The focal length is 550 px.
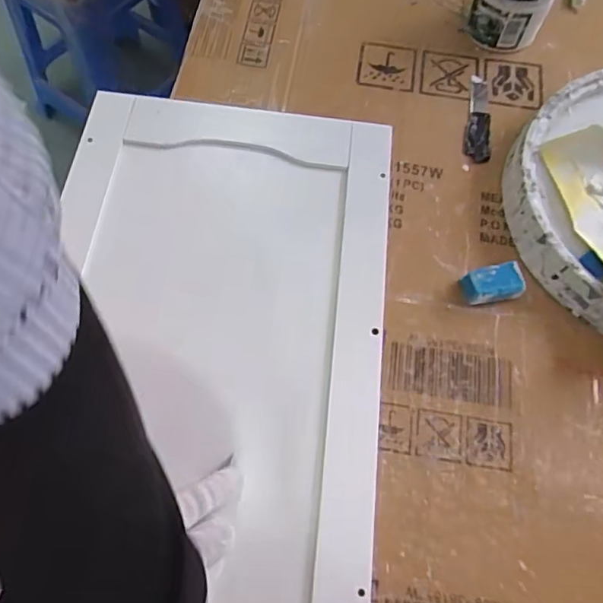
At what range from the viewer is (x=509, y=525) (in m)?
0.410

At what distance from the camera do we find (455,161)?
1.734ft

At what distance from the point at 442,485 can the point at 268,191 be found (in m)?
0.296

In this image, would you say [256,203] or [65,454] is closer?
[65,454]

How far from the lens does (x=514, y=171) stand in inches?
19.65

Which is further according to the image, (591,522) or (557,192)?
(557,192)

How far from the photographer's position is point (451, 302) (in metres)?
0.474

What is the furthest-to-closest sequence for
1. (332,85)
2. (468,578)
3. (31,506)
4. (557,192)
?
(332,85)
(557,192)
(468,578)
(31,506)

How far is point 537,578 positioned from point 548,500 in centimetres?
5.5

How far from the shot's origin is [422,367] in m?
0.453

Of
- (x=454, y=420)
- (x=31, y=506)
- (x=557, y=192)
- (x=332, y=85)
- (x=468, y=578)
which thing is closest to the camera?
(x=31, y=506)

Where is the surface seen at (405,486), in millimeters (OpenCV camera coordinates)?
(79, 140, 419)

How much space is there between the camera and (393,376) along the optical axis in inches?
17.69

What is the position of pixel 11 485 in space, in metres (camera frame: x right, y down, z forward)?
(-0.123, 0.078, 0.228)

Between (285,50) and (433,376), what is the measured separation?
14.68 inches

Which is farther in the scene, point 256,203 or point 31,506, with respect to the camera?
point 256,203

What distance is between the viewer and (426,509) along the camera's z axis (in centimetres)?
41.3

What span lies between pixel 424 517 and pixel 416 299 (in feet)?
0.571

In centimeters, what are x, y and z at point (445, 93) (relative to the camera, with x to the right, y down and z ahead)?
(14.5, -21.1, 55.8)

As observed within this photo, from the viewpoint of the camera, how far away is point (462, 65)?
0.570 metres

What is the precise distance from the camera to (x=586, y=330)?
1.530ft

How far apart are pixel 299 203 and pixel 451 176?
0.485 feet

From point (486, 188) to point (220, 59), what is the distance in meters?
0.309
